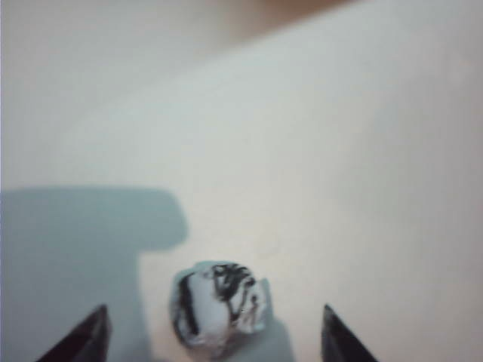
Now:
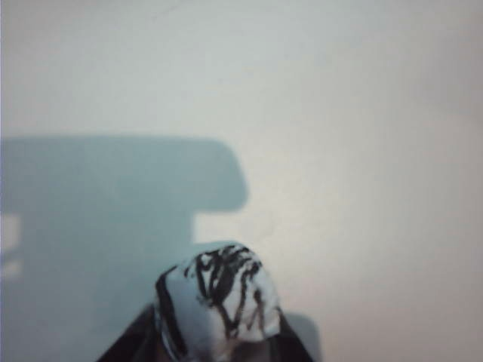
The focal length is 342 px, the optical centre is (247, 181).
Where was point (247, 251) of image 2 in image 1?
[247, 269]
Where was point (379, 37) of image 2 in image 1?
[340, 121]
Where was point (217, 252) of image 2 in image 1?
[226, 266]
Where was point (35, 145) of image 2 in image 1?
[93, 184]
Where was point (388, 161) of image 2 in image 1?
[346, 206]
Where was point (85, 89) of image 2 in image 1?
[133, 146]
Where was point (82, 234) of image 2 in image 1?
[124, 253]
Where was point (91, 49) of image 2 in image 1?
[139, 118]
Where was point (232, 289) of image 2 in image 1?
[237, 292]
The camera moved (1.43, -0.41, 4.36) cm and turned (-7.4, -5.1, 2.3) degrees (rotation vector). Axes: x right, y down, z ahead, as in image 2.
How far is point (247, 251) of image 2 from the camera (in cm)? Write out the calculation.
In image 1: (247, 269)
Lens distortion: small
Corrected for the turn = (247, 269) rotated by (7.4, 5.1, -2.3) degrees = (280, 223)
Parallax in x = 280 - 247 = 33 px
Pixels from centre = 280 - 247 = 33 px
Depth = (focal length * move right - pixels from centre * move ahead) / parallax = (342 * 1.43 - 33 * 4.36) / 33 = (489.06 - 143.88) / 33 = 345.18 / 33 = 10.5 cm
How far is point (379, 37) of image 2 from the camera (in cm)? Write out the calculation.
In image 1: (340, 121)
Lens distortion: small
Corrected for the turn = (340, 121) rotated by (7.4, 5.1, -2.3) degrees = (374, 67)
Parallax in y = 67 - 37 = 30 px
Pixels from centre = 67 - 181 = -114 px
Depth = (focal length * move down - pixels from centre * move ahead) / parallax = (342 * (-0.41) - (-114) * 4.36) / 30 = (-140.22 - (-497.04)) / 30 = 356.82 / 30 = 11.9 cm
